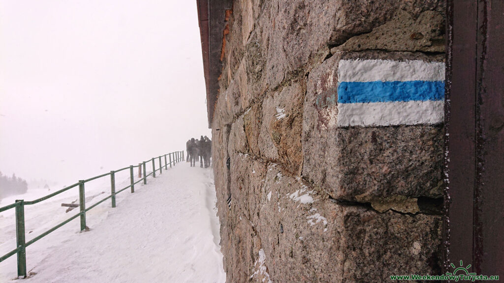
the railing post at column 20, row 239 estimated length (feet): 3.2
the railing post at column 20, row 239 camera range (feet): 12.5
